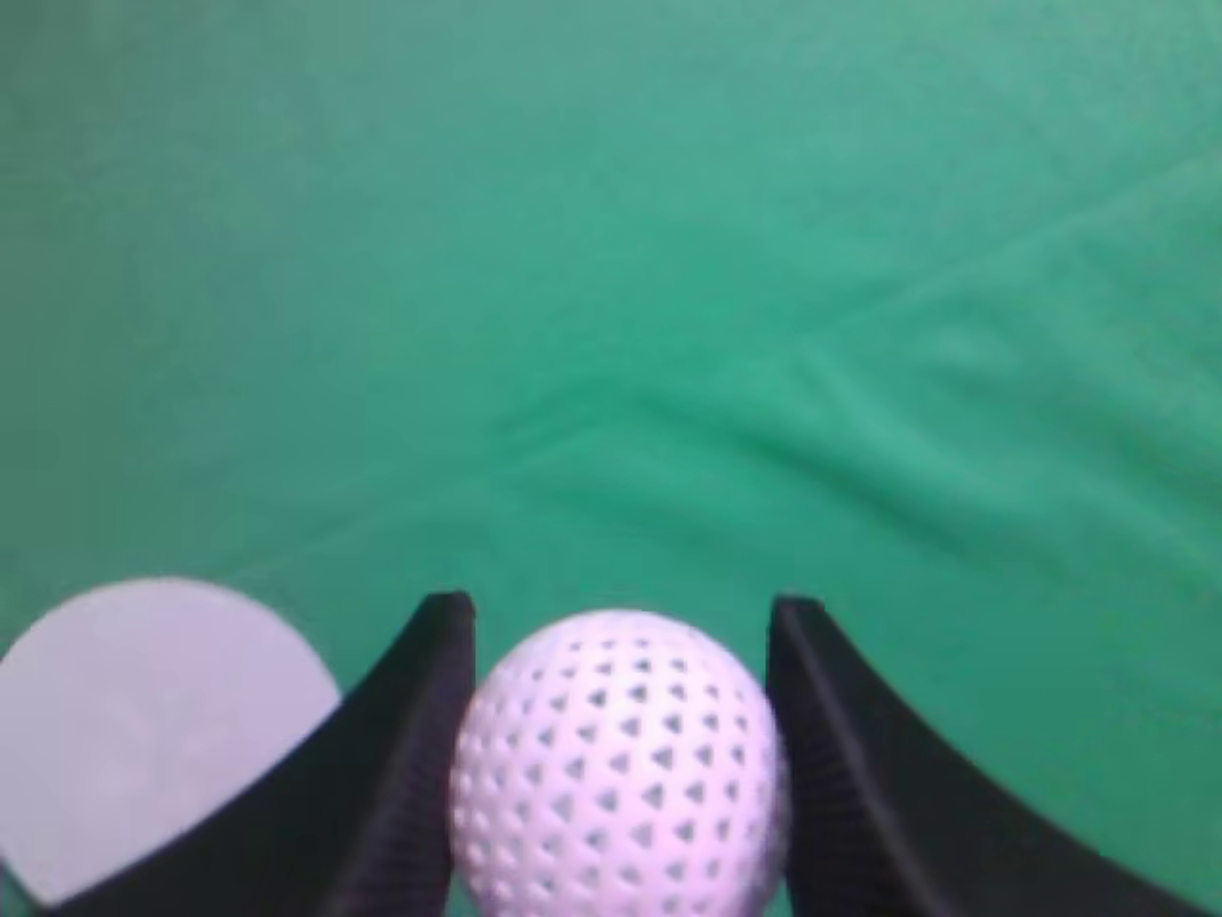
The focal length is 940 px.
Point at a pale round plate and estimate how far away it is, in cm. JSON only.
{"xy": [132, 736], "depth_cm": 29.7}
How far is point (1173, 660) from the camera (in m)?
0.249
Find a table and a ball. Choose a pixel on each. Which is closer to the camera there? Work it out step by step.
Table: pixel (671, 289), depth ≈ 27.0 cm
Ball: pixel (615, 774), depth ≈ 9.1 cm
Depths: 9.1 < 27.0
Closer: ball
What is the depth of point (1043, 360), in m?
0.252
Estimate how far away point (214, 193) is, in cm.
29.4
